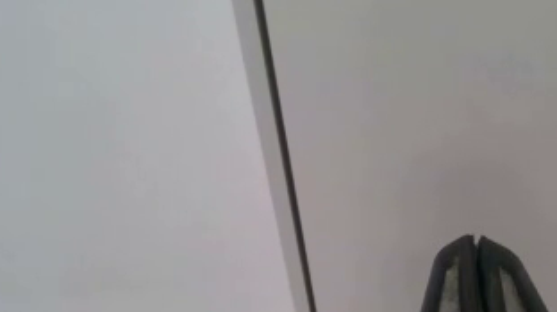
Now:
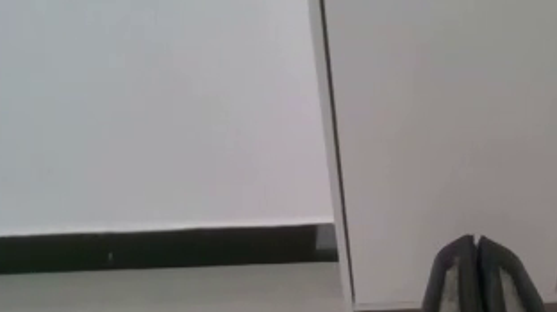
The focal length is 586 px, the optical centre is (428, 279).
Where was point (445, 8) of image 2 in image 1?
[469, 146]
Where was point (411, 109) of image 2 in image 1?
[414, 282]
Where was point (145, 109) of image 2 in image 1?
[69, 206]
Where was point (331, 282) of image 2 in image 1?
out of view
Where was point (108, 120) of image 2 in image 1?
[22, 219]
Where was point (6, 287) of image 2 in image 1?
out of view
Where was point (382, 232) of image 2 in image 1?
out of view
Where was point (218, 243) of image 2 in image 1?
out of view
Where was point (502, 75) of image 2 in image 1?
out of view
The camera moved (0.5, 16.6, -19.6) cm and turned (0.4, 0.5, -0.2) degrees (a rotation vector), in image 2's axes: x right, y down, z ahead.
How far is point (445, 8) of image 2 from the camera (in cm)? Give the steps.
Same point in image 1: (469, 146)
Lens distortion: small
With the camera's turn undone = (469, 146) rotated by (-0.4, -0.5, 0.2) degrees = (464, 151)
Shift in y = 151 - 8 = 143 px
Pixels from centre = 151 - 279 = -128 px
Depth = (focal length · move down - pixels from centre · move ahead) / shift = (586 · 16.6 - (-128) · (-19.6)) / 143 = (9727.6 - 2508.8) / 143 = 7218.8 / 143 = 50.5 cm
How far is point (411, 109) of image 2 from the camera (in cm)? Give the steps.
Same point in image 1: (414, 282)
Lens distortion: small
With the camera's turn undone = (414, 282) rotated by (-0.4, -0.5, 0.2) degrees = (409, 286)
Shift in y = 286 - 109 = 177 px
Pixels from centre = 286 - 279 = 7 px
Depth = (focal length · move down - pixels from centre · move ahead) / shift = (586 · 16.6 - 7 · (-19.6)) / 177 = (9727.6 - (-137.2)) / 177 = 9864.8 / 177 = 55.7 cm
